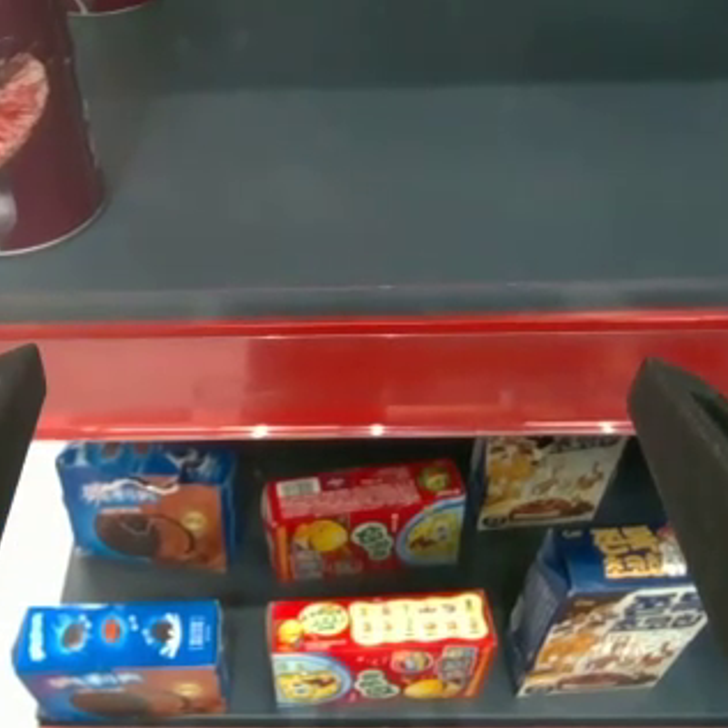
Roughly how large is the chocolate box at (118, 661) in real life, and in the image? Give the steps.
Real span ≈ 12.8 cm
Edges: (14, 664), (222, 659)
Span in the image = √((222 − 14)² + (664 − 659)²) = 208 px
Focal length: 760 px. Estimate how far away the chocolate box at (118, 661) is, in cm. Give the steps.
Depth = focal length × real span ÷ span in the image = 760 × 12.8 ÷ 208 = 46.8 cm
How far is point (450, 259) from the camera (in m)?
0.24
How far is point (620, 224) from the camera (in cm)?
25.4
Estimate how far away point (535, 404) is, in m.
0.24
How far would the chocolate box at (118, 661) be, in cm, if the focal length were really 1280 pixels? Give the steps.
Depth = focal length × real span ÷ span in the image = 1280 × 12.8 ÷ 208 = 78.8 cm
